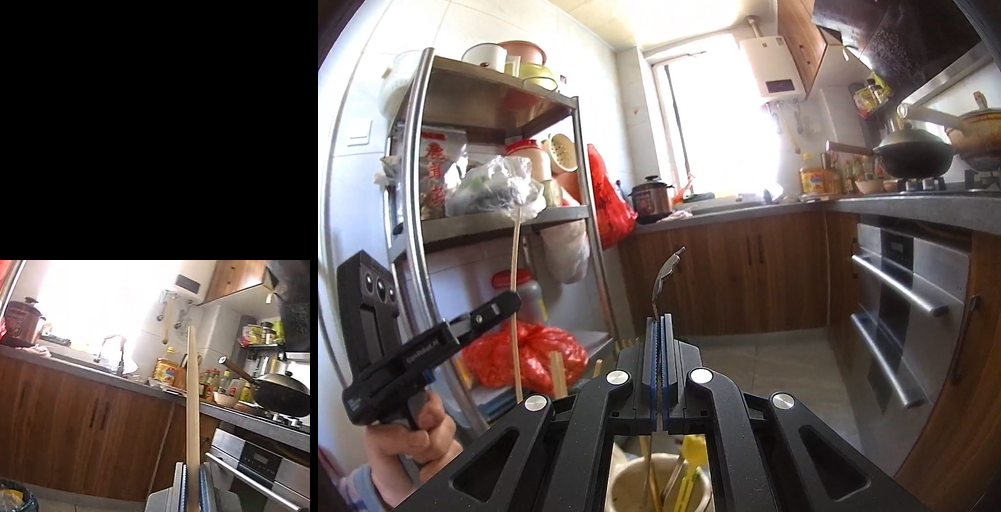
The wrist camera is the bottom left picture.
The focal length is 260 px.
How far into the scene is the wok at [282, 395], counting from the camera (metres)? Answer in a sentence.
Seen from the camera, the wok at [282, 395] lies at a depth of 0.98 metres.
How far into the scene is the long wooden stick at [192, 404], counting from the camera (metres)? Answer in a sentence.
Seen from the camera, the long wooden stick at [192, 404] lies at a depth of 0.13 metres.
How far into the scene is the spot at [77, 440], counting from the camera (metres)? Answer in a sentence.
Seen from the camera, the spot at [77, 440] lies at a depth of 1.33 metres.
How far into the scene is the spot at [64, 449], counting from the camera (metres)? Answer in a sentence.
Seen from the camera, the spot at [64, 449] lies at a depth of 1.31 metres.
